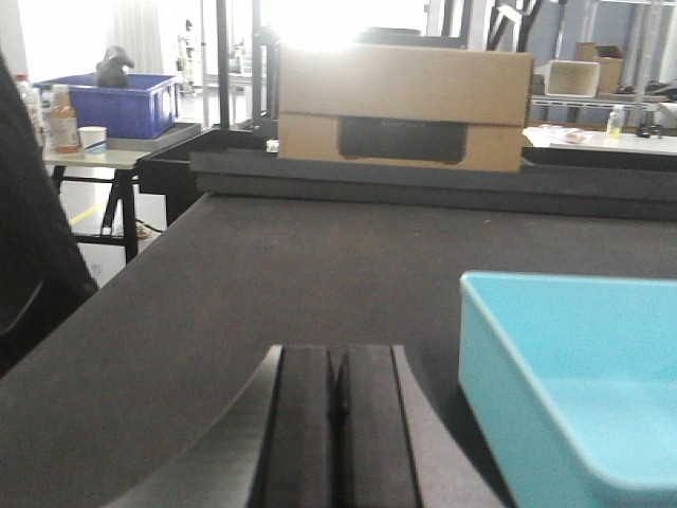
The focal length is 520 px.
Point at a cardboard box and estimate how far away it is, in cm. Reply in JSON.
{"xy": [413, 90], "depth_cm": 95.6}
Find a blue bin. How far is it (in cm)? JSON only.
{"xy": [567, 367], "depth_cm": 47.5}
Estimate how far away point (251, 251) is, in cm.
75.0
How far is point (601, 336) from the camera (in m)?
0.467
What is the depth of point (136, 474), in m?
0.359
